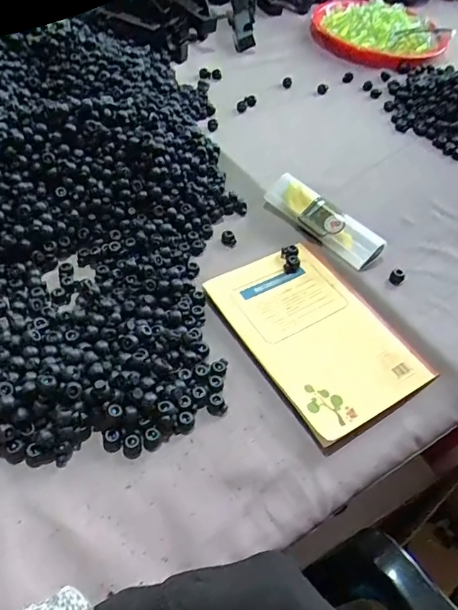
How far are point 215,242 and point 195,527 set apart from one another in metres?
0.32

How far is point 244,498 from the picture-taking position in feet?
1.29

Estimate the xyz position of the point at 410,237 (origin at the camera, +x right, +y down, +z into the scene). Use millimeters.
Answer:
(222, -83, 607)

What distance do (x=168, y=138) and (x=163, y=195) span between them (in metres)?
0.09

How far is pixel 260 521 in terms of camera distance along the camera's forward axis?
38.3 centimetres

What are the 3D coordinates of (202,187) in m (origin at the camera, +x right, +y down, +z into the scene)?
(-0.033, -0.147, 0.609)

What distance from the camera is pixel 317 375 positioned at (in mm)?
458

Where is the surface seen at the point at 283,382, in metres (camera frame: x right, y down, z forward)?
(0.051, 0.072, 0.456)

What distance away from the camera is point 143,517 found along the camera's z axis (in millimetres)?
375

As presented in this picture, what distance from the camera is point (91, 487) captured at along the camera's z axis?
0.39 meters

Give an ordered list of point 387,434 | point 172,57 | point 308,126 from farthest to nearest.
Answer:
point 172,57
point 308,126
point 387,434

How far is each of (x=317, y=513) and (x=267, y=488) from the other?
43 mm

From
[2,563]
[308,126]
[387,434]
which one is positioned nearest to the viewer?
[2,563]

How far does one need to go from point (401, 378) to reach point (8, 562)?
36.4 cm

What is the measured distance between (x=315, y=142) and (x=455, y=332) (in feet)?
1.20

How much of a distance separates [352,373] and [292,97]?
0.53 meters

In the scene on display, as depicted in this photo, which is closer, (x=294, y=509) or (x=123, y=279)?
(x=294, y=509)

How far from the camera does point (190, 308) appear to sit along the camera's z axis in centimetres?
49.8

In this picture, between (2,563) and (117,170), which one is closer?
(2,563)

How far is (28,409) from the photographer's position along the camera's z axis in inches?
15.50

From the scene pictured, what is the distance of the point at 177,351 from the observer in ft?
1.50

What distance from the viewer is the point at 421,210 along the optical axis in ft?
2.06

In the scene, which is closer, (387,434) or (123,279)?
(387,434)
